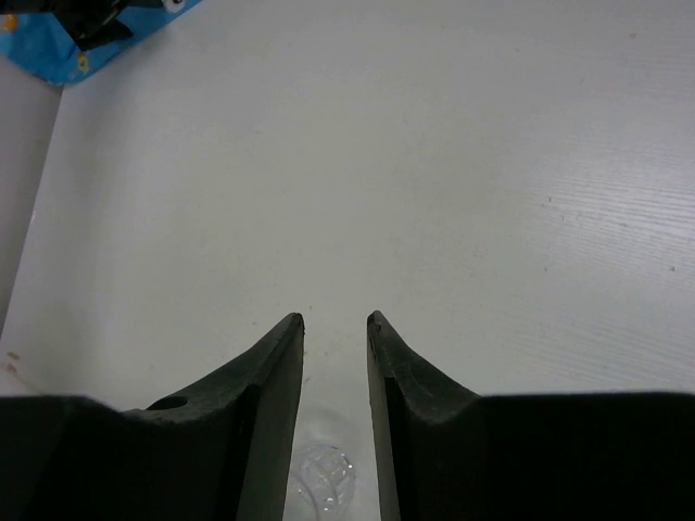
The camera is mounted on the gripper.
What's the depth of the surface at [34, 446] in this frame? 0.031 meters
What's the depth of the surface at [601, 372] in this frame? 0.325 meters
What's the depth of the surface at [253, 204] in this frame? 0.479 meters
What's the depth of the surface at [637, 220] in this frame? 0.323 meters
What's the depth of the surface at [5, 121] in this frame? 0.621 meters
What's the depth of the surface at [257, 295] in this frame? 0.466 meters
